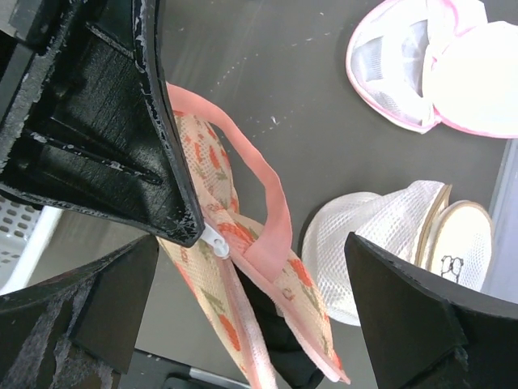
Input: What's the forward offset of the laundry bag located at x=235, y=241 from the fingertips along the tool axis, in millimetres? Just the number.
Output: 9
